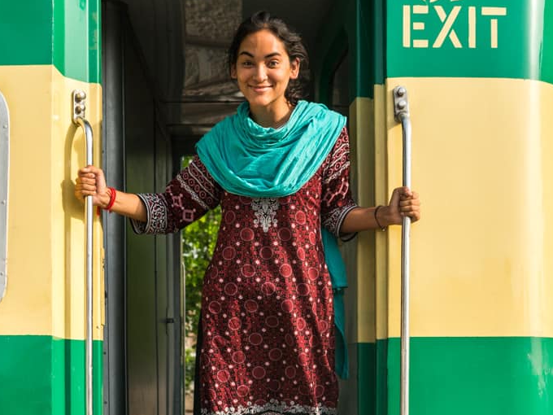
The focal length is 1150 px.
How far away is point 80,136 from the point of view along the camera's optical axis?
3361mm

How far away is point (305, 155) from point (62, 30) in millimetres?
824

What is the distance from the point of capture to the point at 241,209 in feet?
12.0

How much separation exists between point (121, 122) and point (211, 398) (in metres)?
1.10

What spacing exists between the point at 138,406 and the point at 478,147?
7.07ft

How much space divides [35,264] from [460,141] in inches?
50.0

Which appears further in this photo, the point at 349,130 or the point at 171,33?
the point at 171,33

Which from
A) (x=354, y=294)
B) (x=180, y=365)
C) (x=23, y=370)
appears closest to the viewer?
(x=23, y=370)

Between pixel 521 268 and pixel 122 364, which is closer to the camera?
pixel 521 268

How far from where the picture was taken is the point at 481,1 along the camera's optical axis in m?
3.38

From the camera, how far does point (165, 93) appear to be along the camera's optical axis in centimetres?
556

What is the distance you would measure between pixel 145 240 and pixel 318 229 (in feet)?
5.67

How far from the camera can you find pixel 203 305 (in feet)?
12.2

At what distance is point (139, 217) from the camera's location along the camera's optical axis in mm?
3616

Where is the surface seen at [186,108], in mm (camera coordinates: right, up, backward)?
(-455, 500, -5801)

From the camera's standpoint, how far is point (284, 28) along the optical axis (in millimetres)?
3607

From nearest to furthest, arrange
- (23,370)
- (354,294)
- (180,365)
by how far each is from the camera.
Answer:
(23,370), (354,294), (180,365)

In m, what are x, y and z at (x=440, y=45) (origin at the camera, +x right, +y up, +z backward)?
(0.48, 0.47, -3.36)

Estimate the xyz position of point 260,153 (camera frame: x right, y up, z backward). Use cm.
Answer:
(-5, 17, -359)

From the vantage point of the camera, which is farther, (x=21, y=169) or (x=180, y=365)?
(x=180, y=365)

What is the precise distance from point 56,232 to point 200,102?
8.37 ft

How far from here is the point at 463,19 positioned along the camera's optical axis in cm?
337

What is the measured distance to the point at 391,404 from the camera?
3.30 meters
